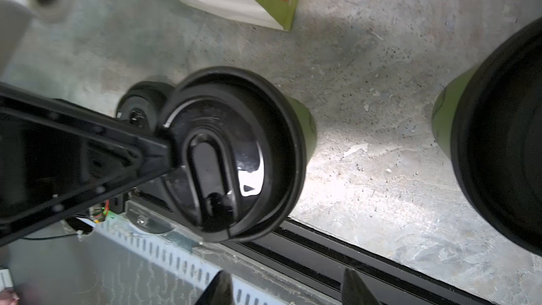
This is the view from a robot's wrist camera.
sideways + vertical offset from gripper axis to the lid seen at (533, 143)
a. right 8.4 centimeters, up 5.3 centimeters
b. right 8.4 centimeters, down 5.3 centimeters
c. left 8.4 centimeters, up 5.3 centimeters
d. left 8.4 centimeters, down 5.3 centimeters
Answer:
a
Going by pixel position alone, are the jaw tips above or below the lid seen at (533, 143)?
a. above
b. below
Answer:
b
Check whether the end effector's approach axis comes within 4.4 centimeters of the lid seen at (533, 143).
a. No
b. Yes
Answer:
a
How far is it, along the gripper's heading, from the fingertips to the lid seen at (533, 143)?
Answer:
1.1 centimeters
